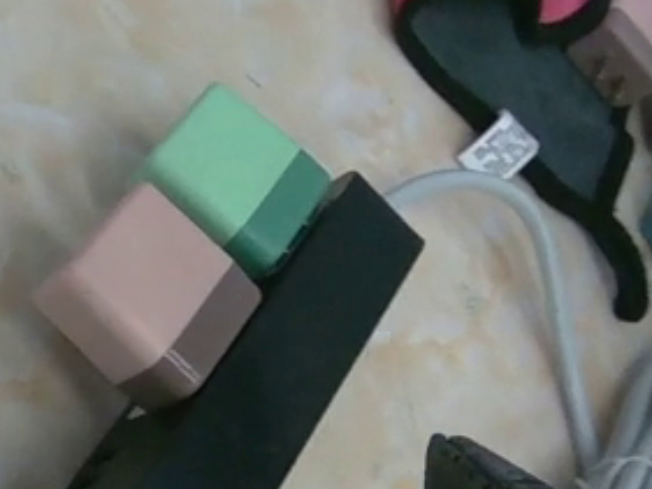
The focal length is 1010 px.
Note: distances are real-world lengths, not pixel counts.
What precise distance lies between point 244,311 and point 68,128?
87 millimetres

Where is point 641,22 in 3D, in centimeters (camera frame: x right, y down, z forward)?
(13.4, -9.6, 48.2)

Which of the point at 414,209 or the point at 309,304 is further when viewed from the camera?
the point at 414,209

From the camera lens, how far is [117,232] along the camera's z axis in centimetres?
24.3

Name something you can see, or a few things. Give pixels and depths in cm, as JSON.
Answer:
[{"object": "pink plug", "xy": [149, 290], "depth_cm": 24.2}, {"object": "strip", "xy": [219, 432], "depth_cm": 24.0}]

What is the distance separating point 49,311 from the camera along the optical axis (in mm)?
242

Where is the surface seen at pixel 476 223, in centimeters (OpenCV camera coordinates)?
(5.6, -0.7, 41.1)

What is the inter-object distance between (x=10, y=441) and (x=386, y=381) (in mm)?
143

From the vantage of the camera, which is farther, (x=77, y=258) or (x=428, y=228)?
(x=428, y=228)

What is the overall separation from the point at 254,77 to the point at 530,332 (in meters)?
0.150

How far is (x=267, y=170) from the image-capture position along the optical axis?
0.283 m

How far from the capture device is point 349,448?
13.09 inches

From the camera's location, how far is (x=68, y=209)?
28.9cm

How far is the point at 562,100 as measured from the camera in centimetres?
46.8

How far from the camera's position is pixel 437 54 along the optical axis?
0.421m

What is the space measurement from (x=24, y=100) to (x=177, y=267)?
8.2 cm

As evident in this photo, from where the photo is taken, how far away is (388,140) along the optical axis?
393 millimetres

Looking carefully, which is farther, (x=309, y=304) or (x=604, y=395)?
(x=604, y=395)
